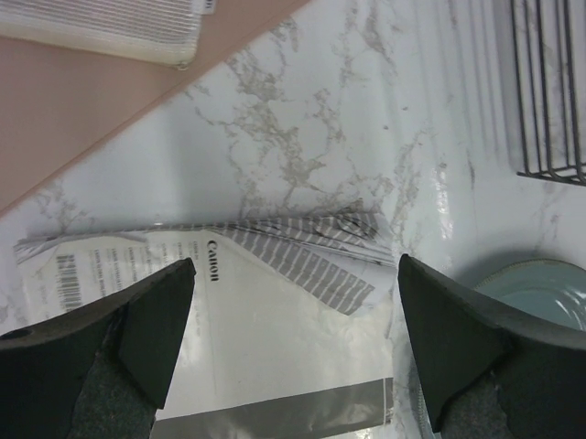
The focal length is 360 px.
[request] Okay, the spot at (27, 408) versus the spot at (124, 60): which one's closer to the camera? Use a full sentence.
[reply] Of the spot at (27, 408) and the spot at (124, 60), the lower depth value goes to the spot at (27, 408).
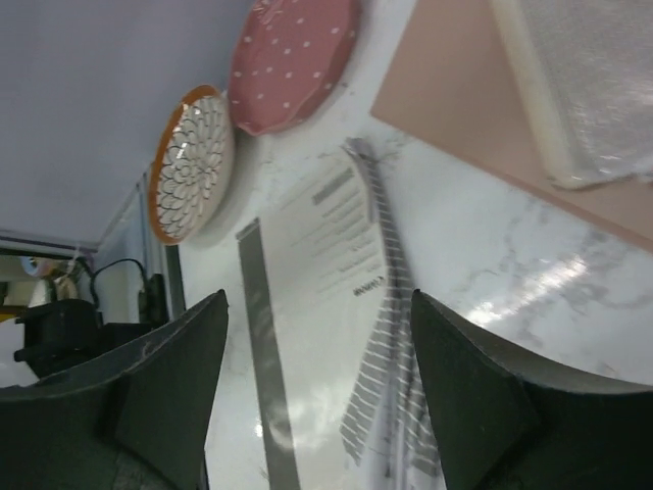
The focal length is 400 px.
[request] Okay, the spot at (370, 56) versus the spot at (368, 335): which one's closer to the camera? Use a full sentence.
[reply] Of the spot at (370, 56) and the spot at (368, 335), the lower depth value goes to the spot at (368, 335).
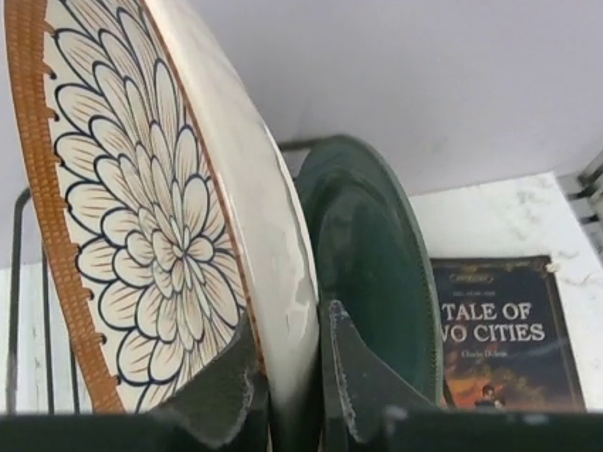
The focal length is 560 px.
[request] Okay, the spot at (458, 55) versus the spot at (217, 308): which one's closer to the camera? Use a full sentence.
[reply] Of the spot at (458, 55) and the spot at (217, 308), the lower depth value goes to the spot at (217, 308).
